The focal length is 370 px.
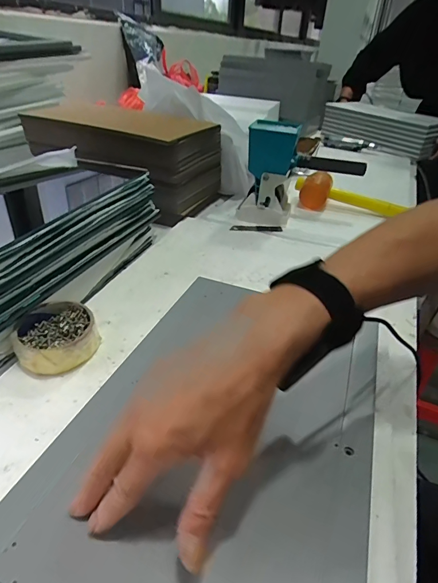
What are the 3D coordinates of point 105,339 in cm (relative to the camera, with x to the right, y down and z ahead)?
(-13.6, 5.8, 44.9)

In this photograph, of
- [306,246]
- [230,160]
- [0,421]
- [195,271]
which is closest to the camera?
[0,421]

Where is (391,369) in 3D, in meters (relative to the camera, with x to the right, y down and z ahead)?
(0.208, 0.094, 0.450)

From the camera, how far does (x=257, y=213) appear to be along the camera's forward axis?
2.528 feet

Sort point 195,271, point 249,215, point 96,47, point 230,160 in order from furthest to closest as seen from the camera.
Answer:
point 96,47, point 230,160, point 249,215, point 195,271

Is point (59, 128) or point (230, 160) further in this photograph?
point (230, 160)

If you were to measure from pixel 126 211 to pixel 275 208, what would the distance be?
1.030ft

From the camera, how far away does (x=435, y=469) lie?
4.277 feet

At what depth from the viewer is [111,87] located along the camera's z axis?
1.512 m

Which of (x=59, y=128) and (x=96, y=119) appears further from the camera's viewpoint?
(x=96, y=119)

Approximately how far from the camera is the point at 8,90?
3.152ft

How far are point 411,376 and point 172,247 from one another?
1.394ft

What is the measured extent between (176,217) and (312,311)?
1.908 ft

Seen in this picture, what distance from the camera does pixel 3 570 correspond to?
23.8 cm

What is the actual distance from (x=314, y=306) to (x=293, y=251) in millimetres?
456

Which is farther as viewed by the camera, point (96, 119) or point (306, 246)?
point (96, 119)

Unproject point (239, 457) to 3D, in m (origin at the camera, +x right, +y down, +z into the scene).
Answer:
(0.012, 0.100, 0.225)

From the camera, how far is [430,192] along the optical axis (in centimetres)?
168.2

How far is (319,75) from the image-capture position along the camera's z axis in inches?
64.65

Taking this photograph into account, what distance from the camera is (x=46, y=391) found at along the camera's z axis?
38.1 cm

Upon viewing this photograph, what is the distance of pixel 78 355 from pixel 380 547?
1.041 ft

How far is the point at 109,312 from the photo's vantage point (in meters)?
0.500

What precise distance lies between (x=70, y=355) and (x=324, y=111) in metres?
1.886
